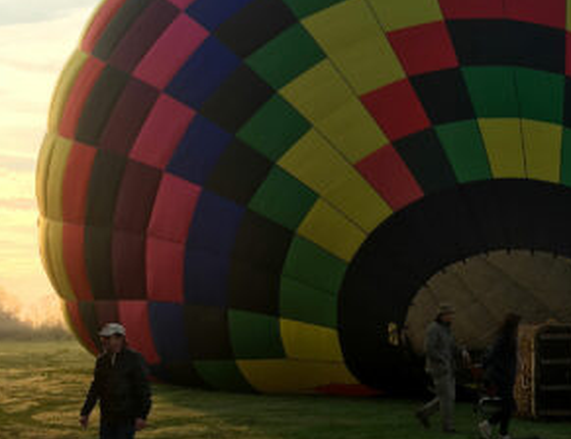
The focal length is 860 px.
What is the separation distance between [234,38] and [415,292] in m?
3.51

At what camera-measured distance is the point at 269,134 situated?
9438 mm

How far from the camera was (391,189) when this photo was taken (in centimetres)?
914

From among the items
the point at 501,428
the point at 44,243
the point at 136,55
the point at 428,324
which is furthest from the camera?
the point at 44,243

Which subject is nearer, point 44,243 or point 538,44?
point 538,44

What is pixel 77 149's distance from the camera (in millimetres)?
11391

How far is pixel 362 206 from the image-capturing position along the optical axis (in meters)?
9.17

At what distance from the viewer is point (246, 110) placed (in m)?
9.58

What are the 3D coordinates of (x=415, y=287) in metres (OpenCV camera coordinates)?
(1.35, 0.71, 9.01)

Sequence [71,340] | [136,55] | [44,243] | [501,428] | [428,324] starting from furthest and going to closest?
1. [71,340]
2. [44,243]
3. [136,55]
4. [428,324]
5. [501,428]

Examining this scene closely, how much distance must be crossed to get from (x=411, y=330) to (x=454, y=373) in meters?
0.77

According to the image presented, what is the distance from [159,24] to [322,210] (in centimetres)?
330

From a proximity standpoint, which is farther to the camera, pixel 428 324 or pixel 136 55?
pixel 136 55

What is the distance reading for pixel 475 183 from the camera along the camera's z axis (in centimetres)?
915

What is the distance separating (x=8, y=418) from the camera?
888 centimetres

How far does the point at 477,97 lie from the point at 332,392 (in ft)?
12.1

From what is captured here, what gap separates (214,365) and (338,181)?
270 cm

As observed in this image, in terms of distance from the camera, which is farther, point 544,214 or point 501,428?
point 544,214

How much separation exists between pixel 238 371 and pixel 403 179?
296 centimetres

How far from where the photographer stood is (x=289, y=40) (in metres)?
9.58

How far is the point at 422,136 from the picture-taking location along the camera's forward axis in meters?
9.23

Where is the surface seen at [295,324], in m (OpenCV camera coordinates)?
(0.10, 1.16, 9.41)

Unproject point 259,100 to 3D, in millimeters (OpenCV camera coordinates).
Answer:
(-286, -1302, 9529)
